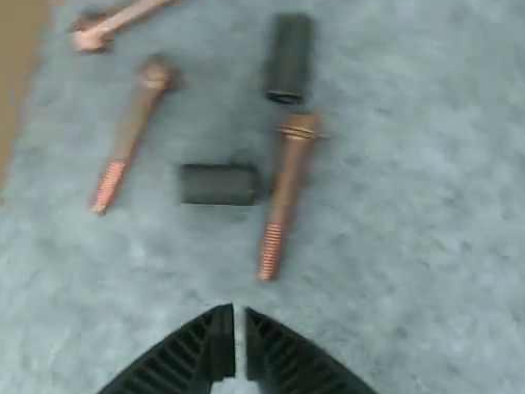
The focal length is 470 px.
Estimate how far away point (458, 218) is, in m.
0.205
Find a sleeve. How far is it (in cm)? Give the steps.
Position in the image: (219, 184)
Opposite edges: (220, 164), (220, 205)
Size in pixels = 205 − 164 = 41 px
Actual size ≈ 1.8 cm
Depth = focal length × actual size ÷ size in pixels = 470 × 1.8 ÷ 41 = 20.6 cm
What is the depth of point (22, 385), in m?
0.240
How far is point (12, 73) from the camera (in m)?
0.215
